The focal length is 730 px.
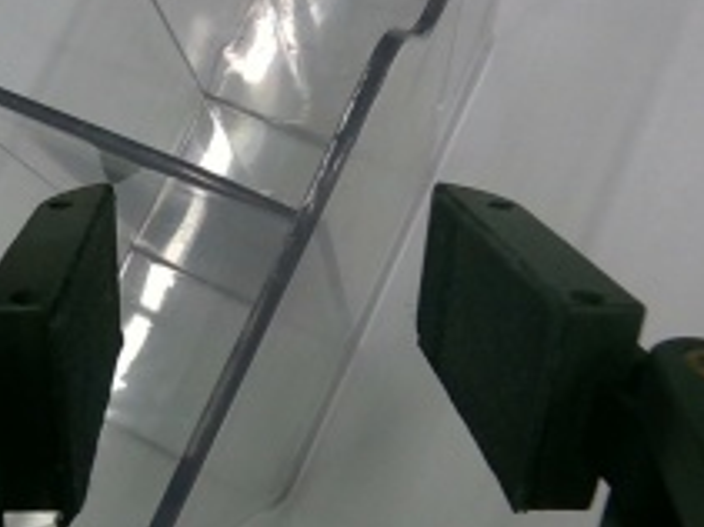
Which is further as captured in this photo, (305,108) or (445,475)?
(305,108)

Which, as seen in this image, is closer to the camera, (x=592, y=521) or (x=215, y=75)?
(x=592, y=521)

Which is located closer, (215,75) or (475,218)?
(475,218)

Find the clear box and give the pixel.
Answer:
(15, 88)

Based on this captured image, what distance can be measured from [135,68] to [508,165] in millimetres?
100

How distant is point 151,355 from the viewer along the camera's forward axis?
0.174 m

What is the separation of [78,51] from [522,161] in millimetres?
121

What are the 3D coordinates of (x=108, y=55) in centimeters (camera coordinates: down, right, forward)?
(-5.8, -6.7, 19.2)

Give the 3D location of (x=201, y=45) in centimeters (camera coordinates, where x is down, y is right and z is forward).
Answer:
(-5.9, -4.0, 19.1)

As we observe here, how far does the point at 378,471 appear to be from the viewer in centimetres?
16.4

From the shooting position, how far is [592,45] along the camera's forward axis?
0.603 feet

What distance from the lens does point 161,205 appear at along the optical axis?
7.13 inches

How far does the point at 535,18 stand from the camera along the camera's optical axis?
0.186 metres

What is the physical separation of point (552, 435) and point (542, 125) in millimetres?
115

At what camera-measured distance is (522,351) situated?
0.268 ft

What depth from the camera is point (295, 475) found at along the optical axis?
164 mm

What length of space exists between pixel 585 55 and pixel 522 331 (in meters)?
0.122

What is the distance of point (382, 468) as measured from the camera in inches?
6.48
